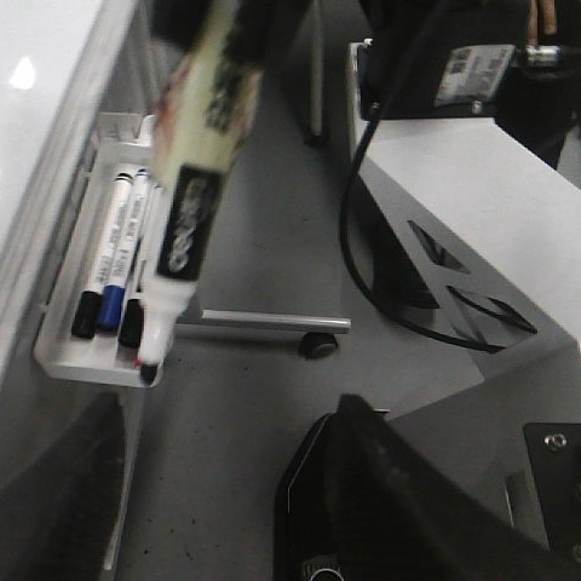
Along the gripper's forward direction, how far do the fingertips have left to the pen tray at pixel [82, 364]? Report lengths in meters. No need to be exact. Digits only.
0.26

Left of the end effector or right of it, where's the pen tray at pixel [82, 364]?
left

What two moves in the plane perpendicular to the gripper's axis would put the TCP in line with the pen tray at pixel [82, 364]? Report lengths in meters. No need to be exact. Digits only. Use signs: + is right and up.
(-0.09, -0.13)

